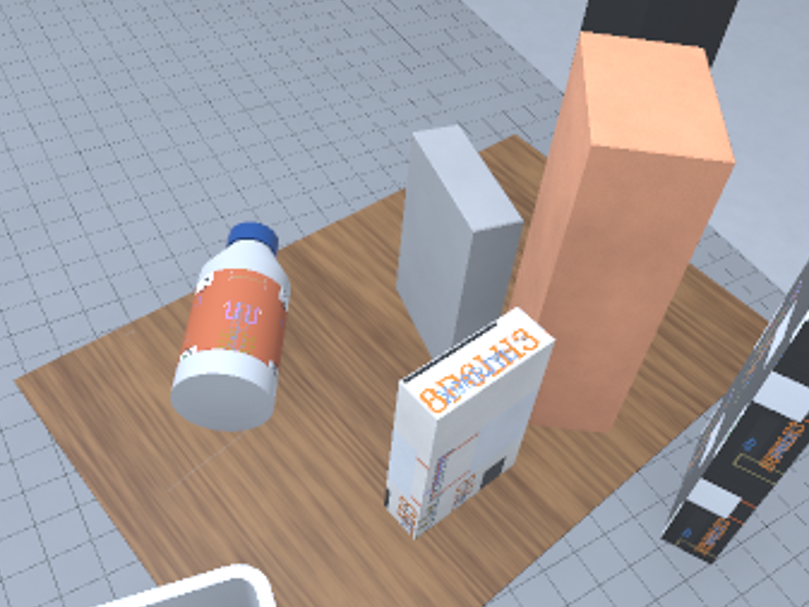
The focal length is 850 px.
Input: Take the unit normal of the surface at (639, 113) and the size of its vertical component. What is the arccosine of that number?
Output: 0 deg
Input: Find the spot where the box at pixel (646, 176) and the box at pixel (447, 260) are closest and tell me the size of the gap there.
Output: 1.3cm
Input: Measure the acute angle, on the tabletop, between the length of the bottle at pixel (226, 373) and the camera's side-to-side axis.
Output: 89 deg
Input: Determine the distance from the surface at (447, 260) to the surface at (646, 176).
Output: 13.0cm
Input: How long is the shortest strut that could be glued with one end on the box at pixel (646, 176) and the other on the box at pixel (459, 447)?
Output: 1.6cm
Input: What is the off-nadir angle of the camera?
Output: 42 deg
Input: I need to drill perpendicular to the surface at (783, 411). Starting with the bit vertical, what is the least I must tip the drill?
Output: 90 deg
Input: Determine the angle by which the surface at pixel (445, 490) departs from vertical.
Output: 0 deg
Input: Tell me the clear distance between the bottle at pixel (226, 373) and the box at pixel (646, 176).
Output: 12.7cm
